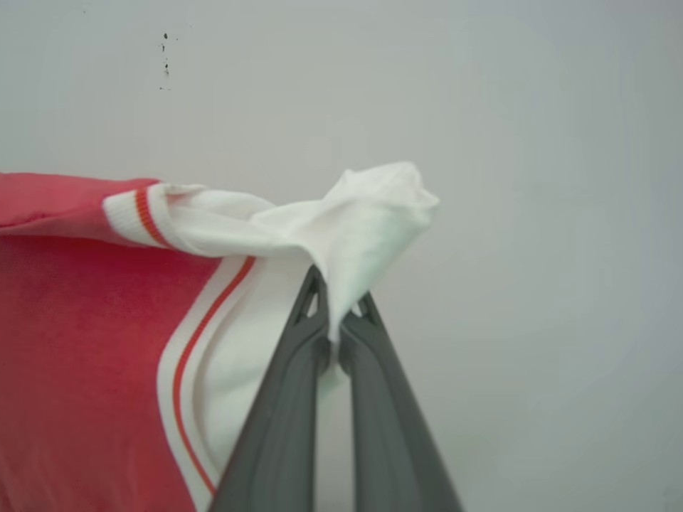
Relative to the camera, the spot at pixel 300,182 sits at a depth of 348 millimeters.
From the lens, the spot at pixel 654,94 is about 258 millimeters away.
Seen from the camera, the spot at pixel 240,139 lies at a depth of 338 millimeters.
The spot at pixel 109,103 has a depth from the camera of 335 millimeters.
